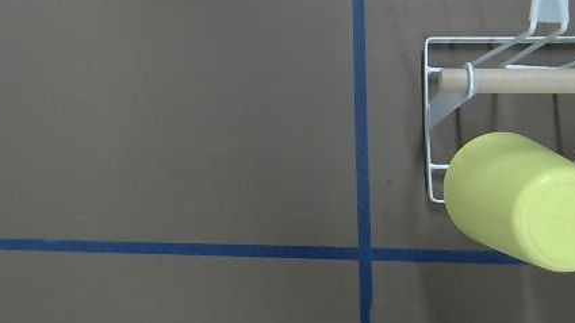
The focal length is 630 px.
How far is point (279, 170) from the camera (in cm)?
52.5
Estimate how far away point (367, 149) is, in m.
0.514
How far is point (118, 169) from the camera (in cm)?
55.3
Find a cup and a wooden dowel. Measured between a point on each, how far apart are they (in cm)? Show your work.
Cup: at (518, 197), depth ≈ 33.5 cm
Wooden dowel: at (491, 81), depth ≈ 33.7 cm
Offset across the image ≈ 6.4 cm
Depth offset = 33.7 − 33.5 = 0.2 cm
Straight-line distance = √(offset across the image² + depth offset²) = √(6.4² + 0.2²) = 6.4 cm
